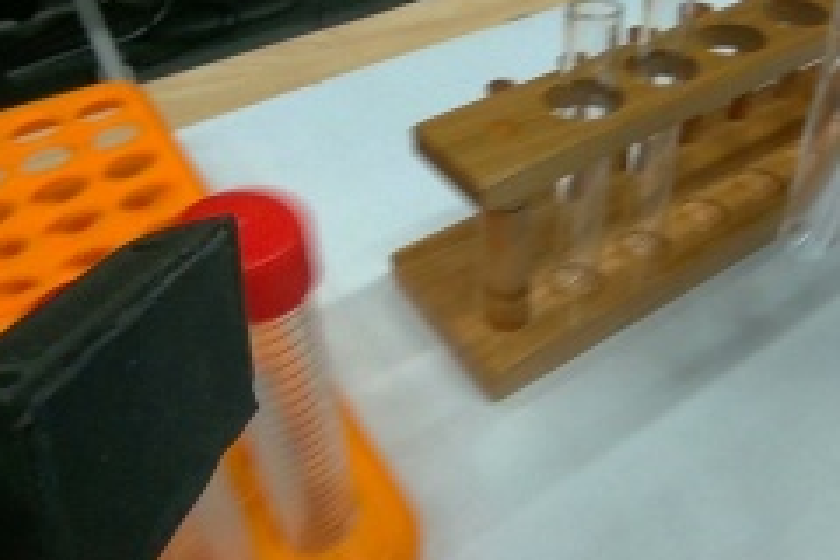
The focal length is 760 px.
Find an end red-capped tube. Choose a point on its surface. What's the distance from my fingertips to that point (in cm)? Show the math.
Where the fingertips would meet: pixel (596, 272), depth ~ 11.4 cm
End red-capped tube: pixel (271, 225), depth ~ 11.4 cm
Forward = object depth - fingertip depth = 11.4 - 11.4 = 0.0 cm
Right of the fingertips ~ -4.9 cm
Down from the fingertips ~ -0.7 cm
Straight-line distance = sqrt(forward**2 + right**2 + down**2) = sqrt(0.0**2 + (-4.9)**2 + (-0.7)**2) = 4.9 cm
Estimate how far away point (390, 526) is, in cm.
15.9
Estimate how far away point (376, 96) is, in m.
0.383
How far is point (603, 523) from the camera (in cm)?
20.8
